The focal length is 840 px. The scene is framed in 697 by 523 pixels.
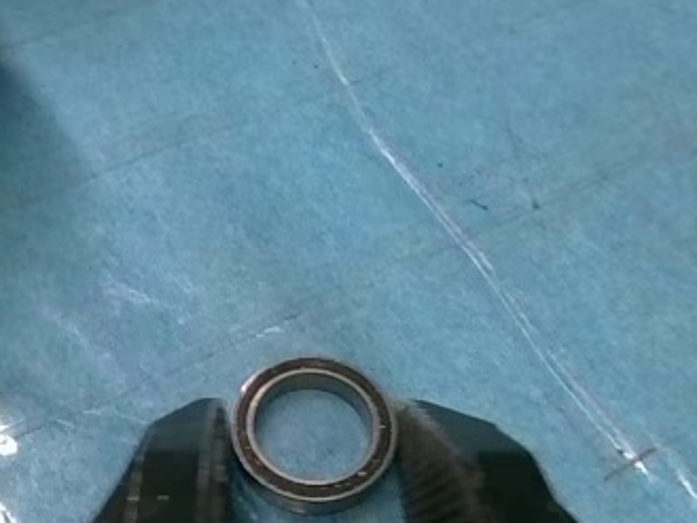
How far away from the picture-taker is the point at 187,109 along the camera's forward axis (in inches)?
5.59

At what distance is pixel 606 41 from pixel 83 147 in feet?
0.325

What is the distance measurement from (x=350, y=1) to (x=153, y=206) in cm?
6.6

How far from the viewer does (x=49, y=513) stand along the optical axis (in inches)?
3.67

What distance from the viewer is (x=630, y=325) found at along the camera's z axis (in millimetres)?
125

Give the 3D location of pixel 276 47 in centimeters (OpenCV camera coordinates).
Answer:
(-1.3, -3.8, 15.6)

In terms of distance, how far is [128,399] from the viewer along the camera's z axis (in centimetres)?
10.4

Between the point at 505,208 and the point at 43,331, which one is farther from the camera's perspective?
the point at 505,208

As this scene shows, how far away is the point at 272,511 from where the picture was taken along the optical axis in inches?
3.85

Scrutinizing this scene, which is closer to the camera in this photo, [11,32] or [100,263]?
[100,263]

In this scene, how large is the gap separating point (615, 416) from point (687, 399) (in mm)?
11

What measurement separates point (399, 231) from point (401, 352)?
2.2 cm

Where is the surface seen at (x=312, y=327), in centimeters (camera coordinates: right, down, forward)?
(-0.5, 0.9, 11.6)

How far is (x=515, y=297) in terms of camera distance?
0.125m

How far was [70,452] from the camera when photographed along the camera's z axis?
9.8cm

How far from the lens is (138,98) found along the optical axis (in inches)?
5.60

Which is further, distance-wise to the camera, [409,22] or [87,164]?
[409,22]
